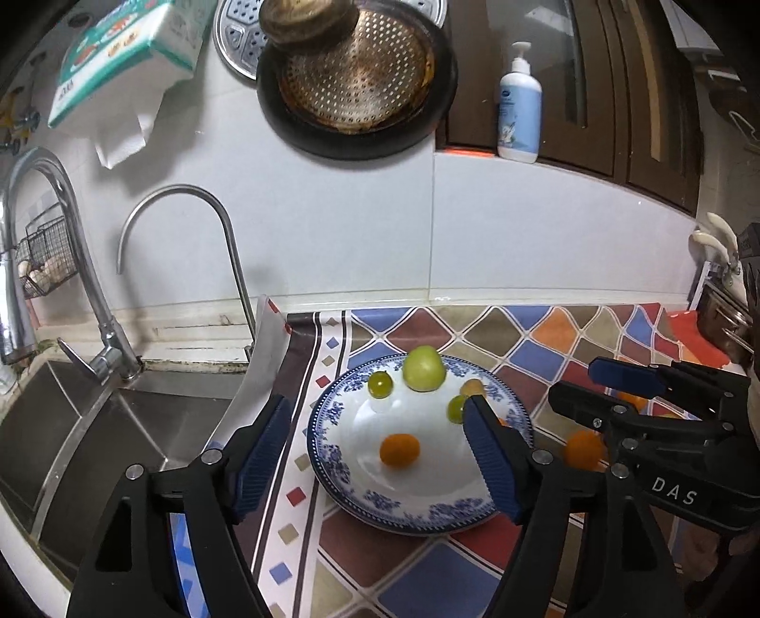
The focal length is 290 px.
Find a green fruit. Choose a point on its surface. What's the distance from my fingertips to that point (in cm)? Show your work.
Where the fingertips would meet: pixel (376, 399), depth ≈ 13.1 cm
Green fruit: pixel (423, 372), depth ≈ 29.5 cm
Ahead = object depth - fingertip depth = 29.5 - 13.1 = 16.4 cm
Right of the fingertips ≈ 4.8 cm
Down from the fingertips ≈ 1.6 cm
Straight-line distance = √(ahead² + right² + down²) = √(16.4² + 4.8² + 1.6²) = 17.2 cm
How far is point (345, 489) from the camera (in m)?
0.208
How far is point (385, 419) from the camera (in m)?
0.284
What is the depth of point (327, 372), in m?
0.348
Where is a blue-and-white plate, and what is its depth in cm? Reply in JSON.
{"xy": [439, 494], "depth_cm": 20.8}
